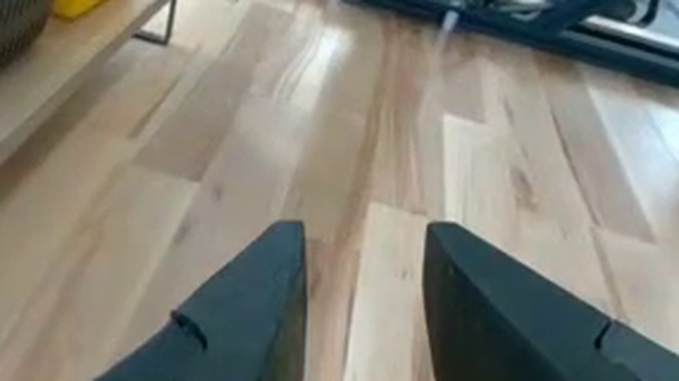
From the camera's viewpoint, the closer of the spot at 518,370 and the spot at 491,72 is the spot at 518,370.
In terms of distance to the camera, between the spot at 134,160 and the spot at 206,267 the larger belongs to the spot at 134,160.
The Euclidean distance from the spot at 358,120 to the spot at 206,267 measures 19.7 cm.
The Euclidean distance from the spot at 534,103 to the spot at 165,298 measures 38.9 cm.
The extra depth of the spot at 534,103 over the spot at 358,120 is 10.6 cm.
The estimated depth of the spot at 165,298 from the camera is 32.5 cm.
